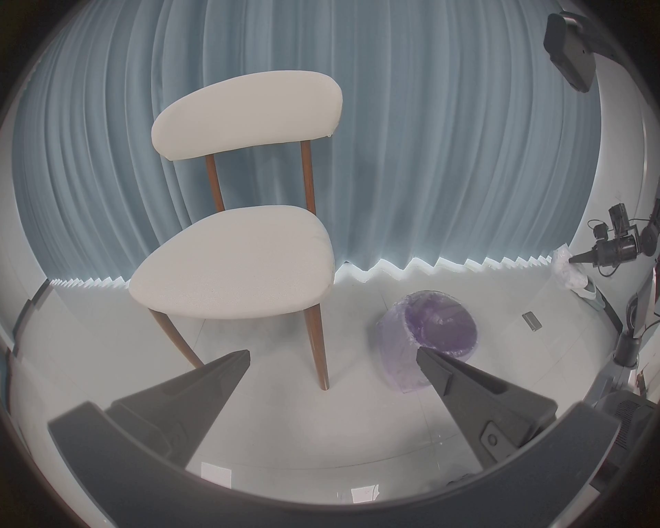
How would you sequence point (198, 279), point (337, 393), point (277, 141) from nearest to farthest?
point (198, 279) < point (277, 141) < point (337, 393)

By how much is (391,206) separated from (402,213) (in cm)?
13.5

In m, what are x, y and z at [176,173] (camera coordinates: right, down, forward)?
(-0.554, -0.330, 0.468)

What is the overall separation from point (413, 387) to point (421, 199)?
2.418 ft

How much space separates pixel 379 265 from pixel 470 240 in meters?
0.58

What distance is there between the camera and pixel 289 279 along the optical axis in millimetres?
291

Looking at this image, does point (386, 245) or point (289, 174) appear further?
point (386, 245)

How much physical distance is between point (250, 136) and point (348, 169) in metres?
0.38

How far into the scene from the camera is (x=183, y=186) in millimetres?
506

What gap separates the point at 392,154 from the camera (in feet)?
1.90

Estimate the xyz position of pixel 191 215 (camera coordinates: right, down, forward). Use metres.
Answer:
(-0.549, -0.198, 0.579)

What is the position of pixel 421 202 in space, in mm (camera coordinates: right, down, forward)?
(414, -280, 725)

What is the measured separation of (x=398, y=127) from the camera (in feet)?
1.75

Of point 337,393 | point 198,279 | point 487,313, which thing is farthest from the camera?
point 487,313

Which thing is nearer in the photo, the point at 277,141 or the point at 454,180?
the point at 277,141

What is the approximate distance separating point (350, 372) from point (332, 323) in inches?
8.72

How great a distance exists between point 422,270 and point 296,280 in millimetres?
910

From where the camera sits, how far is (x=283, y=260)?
0.32 metres

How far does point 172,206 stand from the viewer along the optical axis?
1.836ft

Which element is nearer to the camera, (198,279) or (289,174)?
(198,279)

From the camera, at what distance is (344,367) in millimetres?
577

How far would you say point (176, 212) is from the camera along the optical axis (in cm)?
55.2

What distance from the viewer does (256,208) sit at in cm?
47.1
